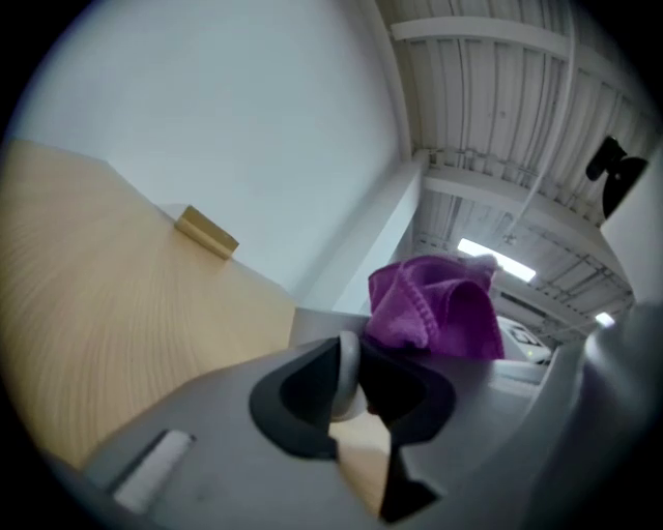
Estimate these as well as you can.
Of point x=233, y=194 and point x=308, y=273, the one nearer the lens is point x=233, y=194.
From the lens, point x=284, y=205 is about 77 centimetres away.
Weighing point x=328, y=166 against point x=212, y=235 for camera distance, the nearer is point x=212, y=235.
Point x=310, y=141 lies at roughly 71 centimetres from the camera.
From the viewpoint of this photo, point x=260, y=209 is 68 centimetres away.
